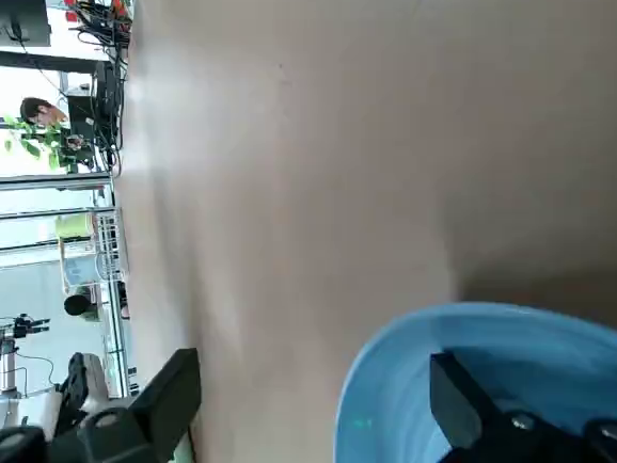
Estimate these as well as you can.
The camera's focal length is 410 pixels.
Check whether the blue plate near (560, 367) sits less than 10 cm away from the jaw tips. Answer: Yes.
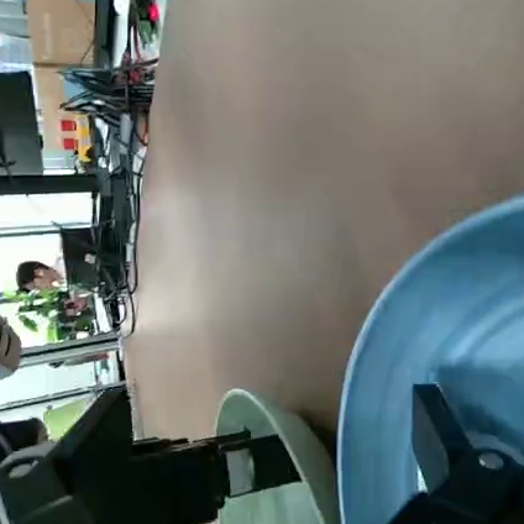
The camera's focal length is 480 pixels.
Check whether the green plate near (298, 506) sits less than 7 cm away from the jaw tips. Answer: No.
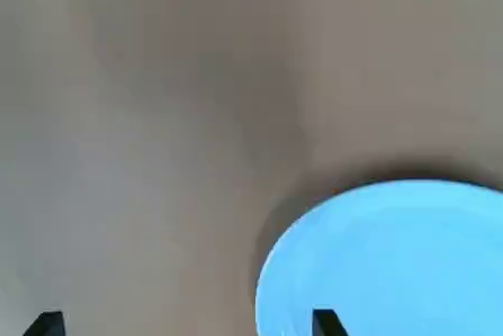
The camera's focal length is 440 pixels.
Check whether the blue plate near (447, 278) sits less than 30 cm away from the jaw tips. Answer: Yes.
